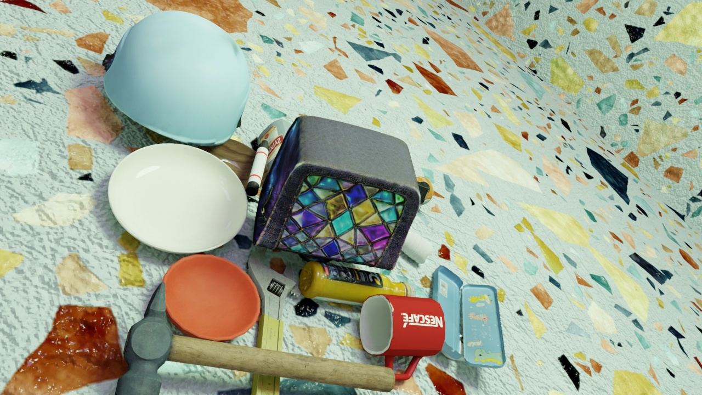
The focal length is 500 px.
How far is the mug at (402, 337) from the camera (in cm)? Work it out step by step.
Endpoints: (359, 335), (445, 335)
Physical span ≈ 12.2 cm
Apparent span = 445 − 359 = 86 px
Depth = focal length × physical span / apparent span = 500 × 12.2 / 86 = 70.9 cm
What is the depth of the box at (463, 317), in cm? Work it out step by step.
Endpoints: (443, 266), (455, 360)
Physical span ≈ 15.9 cm
Apparent span = √((455 − 443)² + (360 − 266)²) = 95 px
Depth = focal length × physical span / apparent span = 500 × 15.9 / 95 = 83.7 cm
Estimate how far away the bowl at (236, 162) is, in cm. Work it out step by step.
Endpoints: (199, 147), (245, 189)
Physical span ≈ 10.2 cm
Apparent span = √((245 − 199)² + (189 − 147)²) = 62 px
Depth = focal length × physical span / apparent span = 500 × 10.2 / 62 = 82.3 cm
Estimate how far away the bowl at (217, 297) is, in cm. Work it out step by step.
Endpoints: (165, 297), (259, 297)
Physical span ≈ 11.5 cm
Apparent span = 259 − 165 = 94 px
Depth = focal length × physical span / apparent span = 500 × 11.5 / 94 = 61.2 cm
